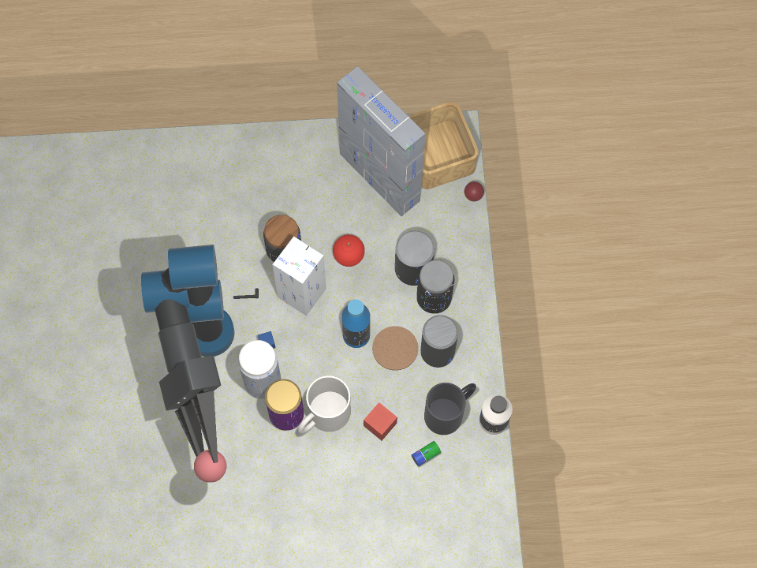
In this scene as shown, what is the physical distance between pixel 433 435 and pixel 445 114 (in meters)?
0.657

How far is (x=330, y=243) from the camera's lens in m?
2.941

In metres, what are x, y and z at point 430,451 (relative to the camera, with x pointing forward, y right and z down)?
(2.769, 0.097, 0.310)

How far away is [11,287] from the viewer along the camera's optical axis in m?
2.904

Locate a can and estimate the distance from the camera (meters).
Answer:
(438, 341), 2.743 meters

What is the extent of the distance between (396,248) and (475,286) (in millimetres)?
192

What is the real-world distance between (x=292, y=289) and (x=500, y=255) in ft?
4.040

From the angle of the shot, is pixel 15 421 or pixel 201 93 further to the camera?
pixel 201 93

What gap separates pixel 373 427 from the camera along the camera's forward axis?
276.5 cm

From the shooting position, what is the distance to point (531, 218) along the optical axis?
395.7 cm

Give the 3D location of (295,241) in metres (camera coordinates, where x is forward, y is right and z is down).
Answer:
(2.749, -0.153, -0.078)

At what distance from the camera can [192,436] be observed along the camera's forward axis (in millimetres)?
2625

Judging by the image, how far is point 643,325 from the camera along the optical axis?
3.853 meters

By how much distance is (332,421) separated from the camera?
8.994 ft

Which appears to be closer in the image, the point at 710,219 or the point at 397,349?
the point at 397,349

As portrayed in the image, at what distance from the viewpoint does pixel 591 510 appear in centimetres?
368.3

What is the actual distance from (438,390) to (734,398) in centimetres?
129.6

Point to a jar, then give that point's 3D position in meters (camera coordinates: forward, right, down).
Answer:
[279,234], at (2.843, -0.188, -0.094)

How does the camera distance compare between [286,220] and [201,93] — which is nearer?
[286,220]
